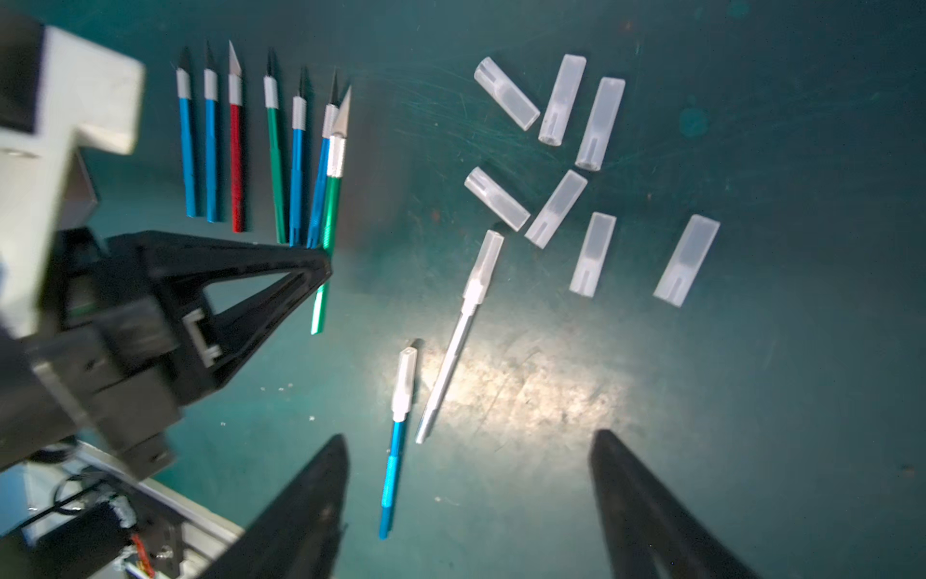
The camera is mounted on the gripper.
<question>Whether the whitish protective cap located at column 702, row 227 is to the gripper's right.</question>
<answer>Yep</answer>
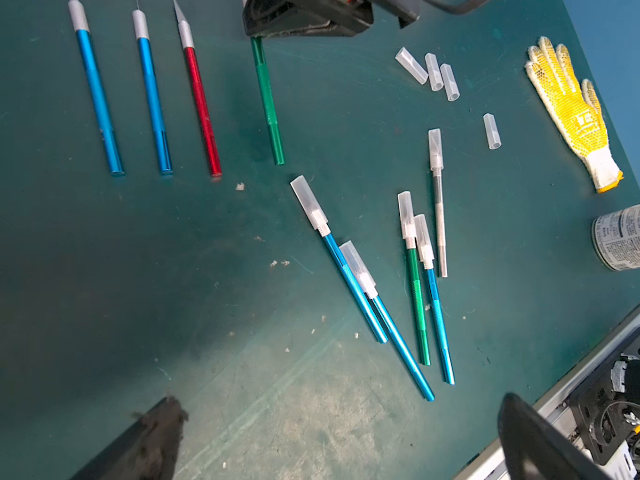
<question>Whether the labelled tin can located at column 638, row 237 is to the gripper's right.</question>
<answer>Yep</answer>
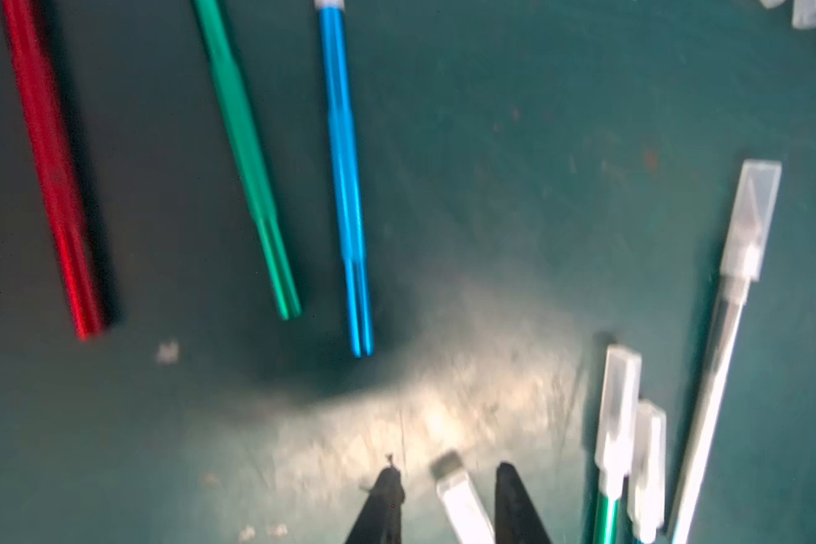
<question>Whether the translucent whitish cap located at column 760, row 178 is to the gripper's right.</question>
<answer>Yep</answer>
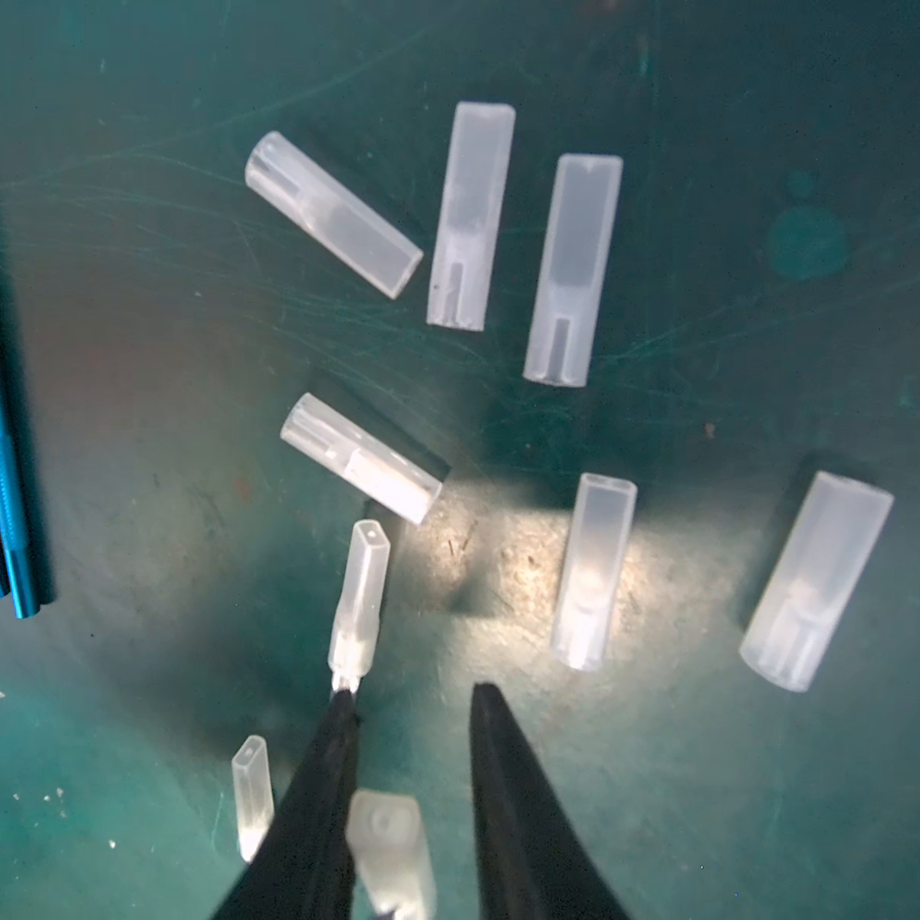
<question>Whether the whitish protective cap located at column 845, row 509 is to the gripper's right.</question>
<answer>Yep</answer>
